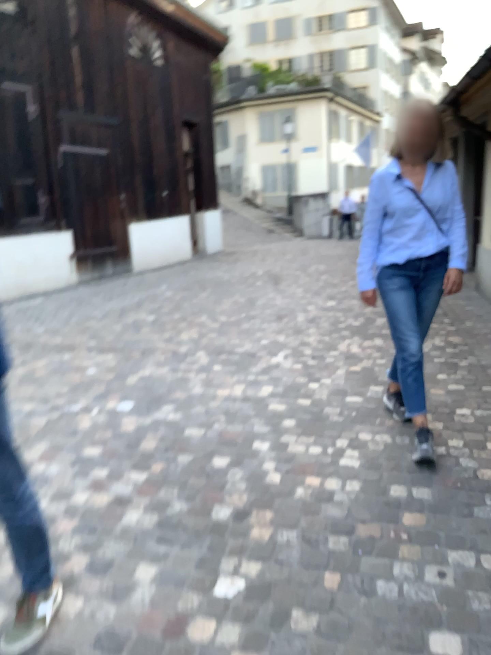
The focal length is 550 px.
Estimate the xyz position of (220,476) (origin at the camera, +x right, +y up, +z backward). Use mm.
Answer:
(-115, -730, -2588)

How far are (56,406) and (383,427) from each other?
2035mm

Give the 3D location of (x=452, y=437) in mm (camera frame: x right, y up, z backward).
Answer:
(1055, -594, -2793)

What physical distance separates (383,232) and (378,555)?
1479 mm

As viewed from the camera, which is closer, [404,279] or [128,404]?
[404,279]

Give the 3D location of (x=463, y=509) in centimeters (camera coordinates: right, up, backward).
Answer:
(87, -75, -220)

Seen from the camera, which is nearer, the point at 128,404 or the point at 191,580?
the point at 191,580

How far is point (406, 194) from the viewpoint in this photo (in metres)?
2.67

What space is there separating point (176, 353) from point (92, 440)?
1600 mm

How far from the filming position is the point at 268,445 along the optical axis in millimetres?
2865

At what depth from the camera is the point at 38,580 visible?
177 cm

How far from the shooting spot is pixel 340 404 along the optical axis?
3328 mm

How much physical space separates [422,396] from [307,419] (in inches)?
25.9

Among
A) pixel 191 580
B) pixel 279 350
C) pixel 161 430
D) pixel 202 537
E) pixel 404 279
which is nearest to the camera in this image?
pixel 191 580

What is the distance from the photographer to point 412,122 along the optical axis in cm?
254

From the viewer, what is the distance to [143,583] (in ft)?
6.25

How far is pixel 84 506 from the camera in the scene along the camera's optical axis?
2.40 meters

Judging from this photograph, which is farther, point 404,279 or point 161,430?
point 161,430

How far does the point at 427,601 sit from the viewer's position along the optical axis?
176 cm

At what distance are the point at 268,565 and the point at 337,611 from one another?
31 centimetres

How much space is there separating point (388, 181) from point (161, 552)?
1966 mm

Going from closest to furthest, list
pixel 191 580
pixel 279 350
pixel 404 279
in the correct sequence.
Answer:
pixel 191 580 → pixel 404 279 → pixel 279 350

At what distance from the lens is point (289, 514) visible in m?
2.25
